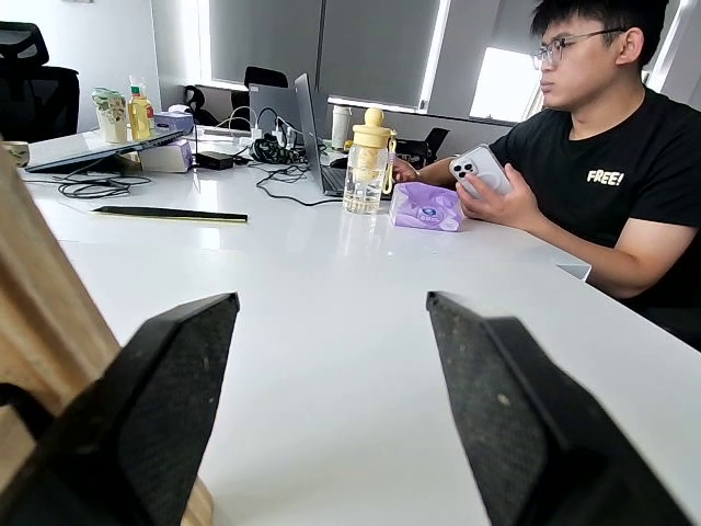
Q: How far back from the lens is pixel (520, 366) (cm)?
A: 6.0cm
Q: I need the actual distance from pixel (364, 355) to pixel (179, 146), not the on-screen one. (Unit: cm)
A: 71.1cm
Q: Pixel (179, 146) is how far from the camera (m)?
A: 0.750m
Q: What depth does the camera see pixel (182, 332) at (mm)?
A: 73mm
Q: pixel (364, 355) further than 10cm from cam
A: yes
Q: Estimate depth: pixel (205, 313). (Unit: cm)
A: 8.2cm
